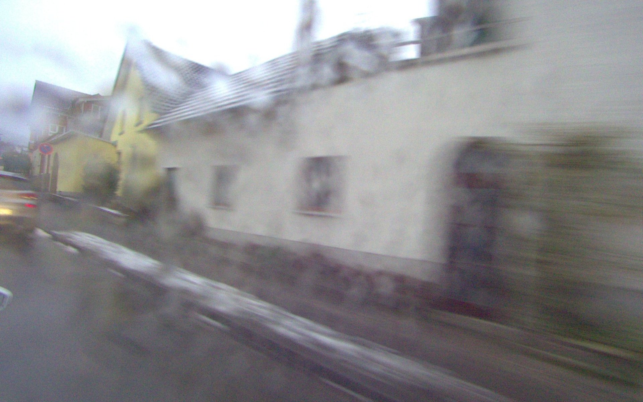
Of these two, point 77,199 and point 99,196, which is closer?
point 99,196

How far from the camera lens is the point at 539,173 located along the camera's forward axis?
4.32m

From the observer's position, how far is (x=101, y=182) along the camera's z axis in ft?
52.8

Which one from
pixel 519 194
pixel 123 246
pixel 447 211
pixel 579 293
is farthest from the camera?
pixel 123 246

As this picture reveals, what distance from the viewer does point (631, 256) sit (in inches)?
153

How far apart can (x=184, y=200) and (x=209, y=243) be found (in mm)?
2254

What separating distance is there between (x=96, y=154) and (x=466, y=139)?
2094 centimetres

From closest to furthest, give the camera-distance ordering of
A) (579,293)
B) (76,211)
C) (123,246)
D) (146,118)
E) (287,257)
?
(579,293), (287,257), (123,246), (76,211), (146,118)

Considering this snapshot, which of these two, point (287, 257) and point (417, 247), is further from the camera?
point (287, 257)

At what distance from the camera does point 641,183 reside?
394cm

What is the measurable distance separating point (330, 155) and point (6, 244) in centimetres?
776

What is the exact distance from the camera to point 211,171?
917cm

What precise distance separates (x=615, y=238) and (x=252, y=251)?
626 cm

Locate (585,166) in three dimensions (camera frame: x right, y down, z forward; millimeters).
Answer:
(3297, -519, 4146)

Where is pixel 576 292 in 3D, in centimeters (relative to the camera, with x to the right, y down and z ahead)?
(310, 97, 404)

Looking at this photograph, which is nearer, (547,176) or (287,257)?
(547,176)

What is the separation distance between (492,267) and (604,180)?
169 centimetres

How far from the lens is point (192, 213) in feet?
31.8

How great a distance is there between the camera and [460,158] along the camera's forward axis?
5.09 m

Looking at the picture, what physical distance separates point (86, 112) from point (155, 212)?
1217 inches

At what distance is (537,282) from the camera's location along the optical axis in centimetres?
419

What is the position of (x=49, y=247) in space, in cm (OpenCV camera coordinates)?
(-617, 81, 746)

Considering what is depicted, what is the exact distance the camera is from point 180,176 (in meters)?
10.3
